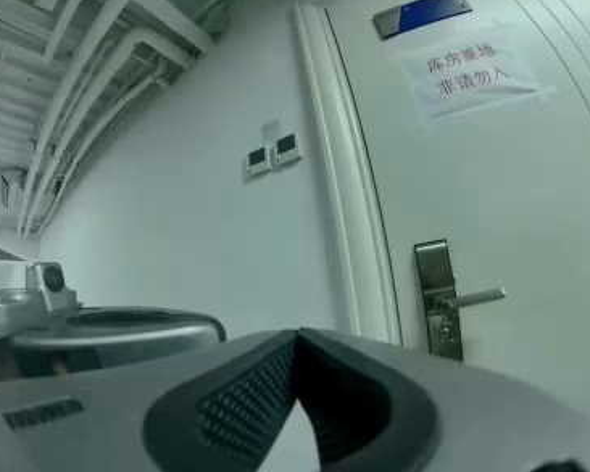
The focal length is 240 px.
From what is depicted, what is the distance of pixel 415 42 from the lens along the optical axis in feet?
1.626

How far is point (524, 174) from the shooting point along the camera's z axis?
0.382m

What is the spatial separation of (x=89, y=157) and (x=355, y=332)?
2.696 m

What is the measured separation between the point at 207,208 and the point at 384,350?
86.3cm

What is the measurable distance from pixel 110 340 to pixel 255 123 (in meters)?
0.803

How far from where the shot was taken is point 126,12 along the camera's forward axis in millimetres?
727

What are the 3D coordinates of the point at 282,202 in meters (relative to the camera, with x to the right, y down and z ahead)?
(-0.035, -0.096, 0.685)

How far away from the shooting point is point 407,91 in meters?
0.513

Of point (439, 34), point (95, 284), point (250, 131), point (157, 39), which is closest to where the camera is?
point (439, 34)

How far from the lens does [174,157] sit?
1014 millimetres

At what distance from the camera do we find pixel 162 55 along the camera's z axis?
3.353 ft

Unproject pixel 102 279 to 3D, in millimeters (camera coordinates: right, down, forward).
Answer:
(-1299, 320, 1408)

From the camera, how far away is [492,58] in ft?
1.306

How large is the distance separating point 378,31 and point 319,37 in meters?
0.192

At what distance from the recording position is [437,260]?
18.36 inches

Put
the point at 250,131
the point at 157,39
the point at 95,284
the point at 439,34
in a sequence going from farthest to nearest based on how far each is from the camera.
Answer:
the point at 95,284
the point at 157,39
the point at 250,131
the point at 439,34

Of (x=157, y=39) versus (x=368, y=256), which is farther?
(x=157, y=39)

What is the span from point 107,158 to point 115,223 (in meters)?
0.677

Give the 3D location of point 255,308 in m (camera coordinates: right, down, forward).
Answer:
(-0.117, 0.216, 0.711)

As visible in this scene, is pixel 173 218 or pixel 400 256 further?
pixel 173 218

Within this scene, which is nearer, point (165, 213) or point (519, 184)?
point (519, 184)

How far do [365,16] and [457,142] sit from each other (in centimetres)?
51.5

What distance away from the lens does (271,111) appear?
0.734 metres
